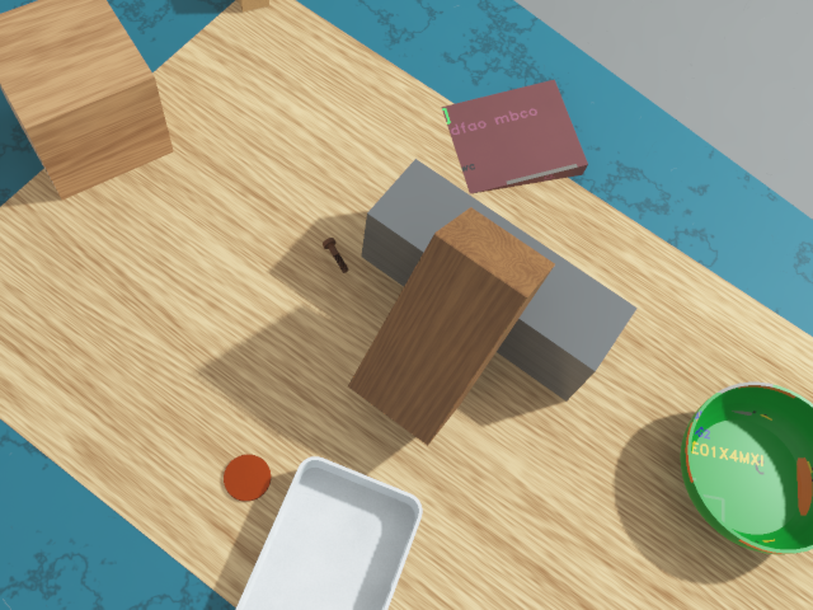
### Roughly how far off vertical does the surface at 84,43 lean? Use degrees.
Around 90°.

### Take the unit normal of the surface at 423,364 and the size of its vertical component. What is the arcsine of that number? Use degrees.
Around 36°.

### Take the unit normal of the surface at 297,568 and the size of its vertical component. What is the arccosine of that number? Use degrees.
Around 0°.

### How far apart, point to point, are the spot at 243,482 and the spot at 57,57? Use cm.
Around 23.4 centimeters.

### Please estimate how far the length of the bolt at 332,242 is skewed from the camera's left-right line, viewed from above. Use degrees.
Around 60°.

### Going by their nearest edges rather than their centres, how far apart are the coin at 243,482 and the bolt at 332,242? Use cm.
Around 11.1 centimeters.

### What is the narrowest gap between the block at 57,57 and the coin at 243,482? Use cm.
Around 17.8 centimeters.

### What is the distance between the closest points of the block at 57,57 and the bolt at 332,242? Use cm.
Around 10.6 centimeters.

